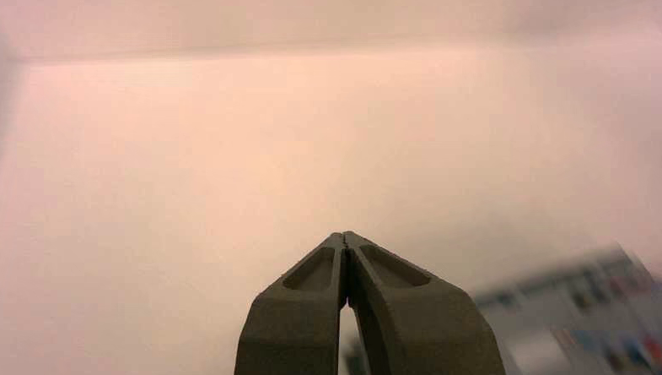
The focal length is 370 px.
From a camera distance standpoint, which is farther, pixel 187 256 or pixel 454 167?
pixel 454 167

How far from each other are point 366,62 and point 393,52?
0.181 feet

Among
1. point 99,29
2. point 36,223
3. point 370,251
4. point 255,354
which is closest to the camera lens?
point 255,354

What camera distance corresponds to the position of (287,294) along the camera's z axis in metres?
0.087

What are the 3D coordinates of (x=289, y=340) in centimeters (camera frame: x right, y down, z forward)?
(-0.8, 2.9, 7.0)

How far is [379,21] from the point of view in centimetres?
56.8

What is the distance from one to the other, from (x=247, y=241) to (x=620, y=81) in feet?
2.308

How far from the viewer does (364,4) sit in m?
0.536

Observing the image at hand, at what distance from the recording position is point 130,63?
53.6 centimetres

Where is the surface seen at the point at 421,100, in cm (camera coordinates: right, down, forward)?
(14.1, -13.6, 57.8)

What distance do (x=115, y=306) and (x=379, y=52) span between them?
0.524 m

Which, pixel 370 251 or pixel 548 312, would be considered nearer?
pixel 370 251

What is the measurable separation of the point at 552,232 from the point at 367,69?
1.183ft

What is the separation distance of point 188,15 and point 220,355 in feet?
1.431

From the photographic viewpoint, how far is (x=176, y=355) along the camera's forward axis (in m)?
0.371

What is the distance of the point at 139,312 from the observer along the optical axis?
0.385 meters

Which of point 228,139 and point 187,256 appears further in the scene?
point 228,139

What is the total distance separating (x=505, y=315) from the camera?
0.346 metres

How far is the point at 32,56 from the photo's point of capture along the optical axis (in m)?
0.496

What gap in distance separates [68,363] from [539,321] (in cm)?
46.0

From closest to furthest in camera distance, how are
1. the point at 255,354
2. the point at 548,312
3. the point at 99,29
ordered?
the point at 255,354 < the point at 548,312 < the point at 99,29

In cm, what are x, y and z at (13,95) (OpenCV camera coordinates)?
(-43.2, -12.6, 47.7)

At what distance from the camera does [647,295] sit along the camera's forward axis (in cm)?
37.4
